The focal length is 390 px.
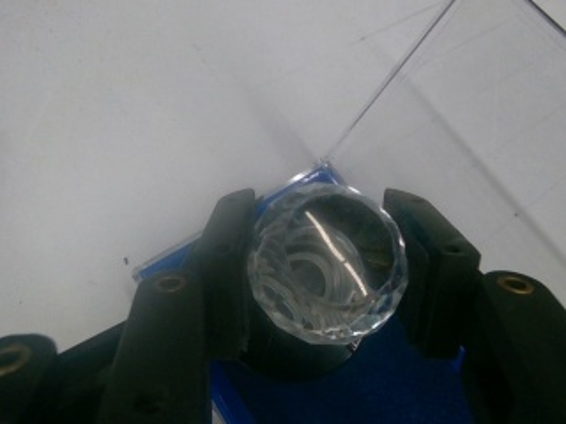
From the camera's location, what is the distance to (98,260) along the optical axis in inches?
5.80

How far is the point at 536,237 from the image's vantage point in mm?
175

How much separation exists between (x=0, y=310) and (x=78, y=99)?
0.093 metres

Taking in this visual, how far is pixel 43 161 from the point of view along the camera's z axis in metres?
0.159

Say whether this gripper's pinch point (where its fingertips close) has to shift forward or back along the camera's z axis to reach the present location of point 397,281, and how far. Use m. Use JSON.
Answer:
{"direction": "back", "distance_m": 0.028}

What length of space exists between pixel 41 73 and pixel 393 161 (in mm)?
167

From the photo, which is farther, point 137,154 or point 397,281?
point 137,154

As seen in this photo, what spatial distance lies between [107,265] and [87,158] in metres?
0.048

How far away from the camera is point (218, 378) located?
0.124m

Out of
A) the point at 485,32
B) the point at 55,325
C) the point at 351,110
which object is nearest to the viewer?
the point at 55,325

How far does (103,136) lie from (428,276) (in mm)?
146

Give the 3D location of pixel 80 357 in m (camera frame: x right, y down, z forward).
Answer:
(-0.035, 0.025, 0.067)

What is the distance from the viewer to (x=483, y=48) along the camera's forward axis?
21.7 cm

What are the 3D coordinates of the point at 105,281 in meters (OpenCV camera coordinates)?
(-0.067, 0.026, 0.145)

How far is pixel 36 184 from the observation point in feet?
0.510

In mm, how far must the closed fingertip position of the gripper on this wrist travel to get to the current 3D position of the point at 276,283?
30

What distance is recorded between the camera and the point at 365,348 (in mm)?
134

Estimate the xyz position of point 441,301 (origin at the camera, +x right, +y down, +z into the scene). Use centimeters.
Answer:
(3.3, 1.8, 7.8)

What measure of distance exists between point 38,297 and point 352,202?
0.399 feet

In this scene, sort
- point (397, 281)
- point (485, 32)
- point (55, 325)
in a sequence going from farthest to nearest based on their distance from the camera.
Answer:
point (485, 32), point (55, 325), point (397, 281)

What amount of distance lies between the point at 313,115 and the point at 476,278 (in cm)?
12.5

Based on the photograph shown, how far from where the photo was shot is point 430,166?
18.2 cm

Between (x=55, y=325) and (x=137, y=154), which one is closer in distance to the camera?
(x=55, y=325)

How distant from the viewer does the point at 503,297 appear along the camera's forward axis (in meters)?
0.068

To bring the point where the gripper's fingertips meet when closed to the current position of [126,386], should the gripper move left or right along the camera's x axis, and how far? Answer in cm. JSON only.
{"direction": "left", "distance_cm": 3.1}

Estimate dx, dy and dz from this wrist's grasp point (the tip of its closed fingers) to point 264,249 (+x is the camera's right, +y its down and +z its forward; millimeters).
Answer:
(-14, 0, -24)

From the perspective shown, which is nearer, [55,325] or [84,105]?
[55,325]
